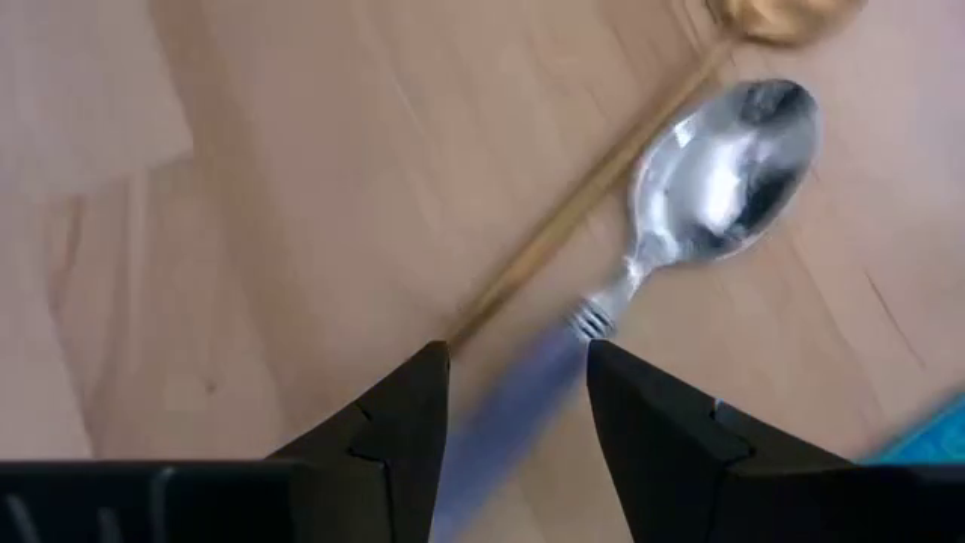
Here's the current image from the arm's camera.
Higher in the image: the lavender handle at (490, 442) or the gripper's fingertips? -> the gripper's fingertips
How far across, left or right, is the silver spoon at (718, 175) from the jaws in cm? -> right by 5.0 cm
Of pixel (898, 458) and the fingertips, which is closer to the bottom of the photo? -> pixel (898, 458)
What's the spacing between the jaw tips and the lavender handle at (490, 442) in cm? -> 2.6 cm
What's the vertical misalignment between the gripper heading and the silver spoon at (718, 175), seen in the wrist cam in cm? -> up by 3.6 cm
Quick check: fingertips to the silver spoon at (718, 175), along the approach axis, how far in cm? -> 2.8 cm
